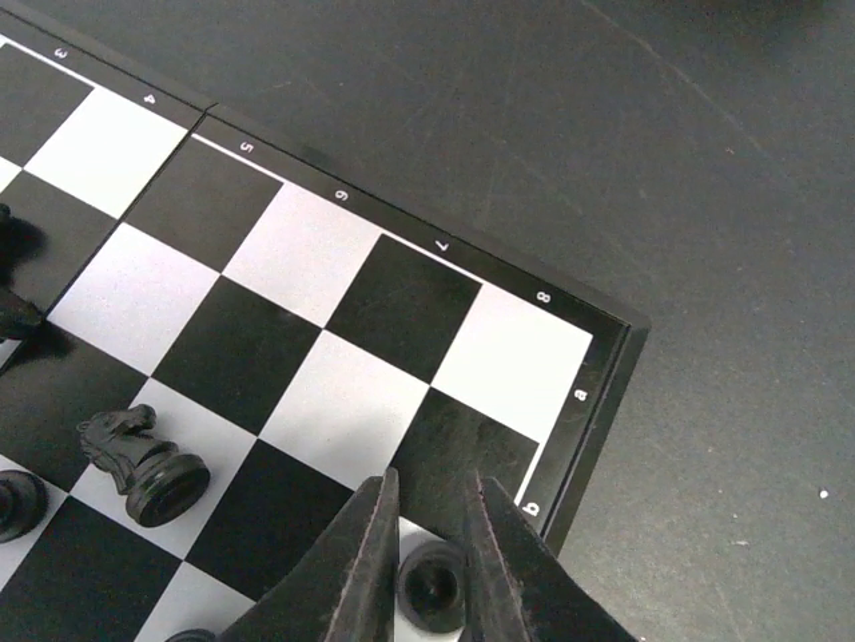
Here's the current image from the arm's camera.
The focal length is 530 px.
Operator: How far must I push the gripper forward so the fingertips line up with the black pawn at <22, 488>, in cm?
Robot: Approx. 1.5 cm.
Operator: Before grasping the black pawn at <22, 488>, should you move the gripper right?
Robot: no
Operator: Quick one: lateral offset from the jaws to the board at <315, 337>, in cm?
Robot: 3.1 cm left, roughly.
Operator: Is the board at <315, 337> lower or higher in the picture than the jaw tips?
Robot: In the picture, the board at <315, 337> appears higher than the jaw tips.
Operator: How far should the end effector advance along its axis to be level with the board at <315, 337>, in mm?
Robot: About 49 mm, forward only.
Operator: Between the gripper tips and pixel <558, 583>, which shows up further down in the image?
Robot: Pixel <558, 583> is further down in the image.
